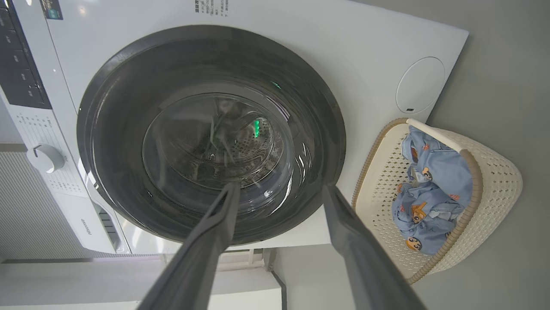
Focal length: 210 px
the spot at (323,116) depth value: 36 cm
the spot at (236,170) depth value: 51 cm
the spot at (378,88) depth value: 39 cm
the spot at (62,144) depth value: 36 cm
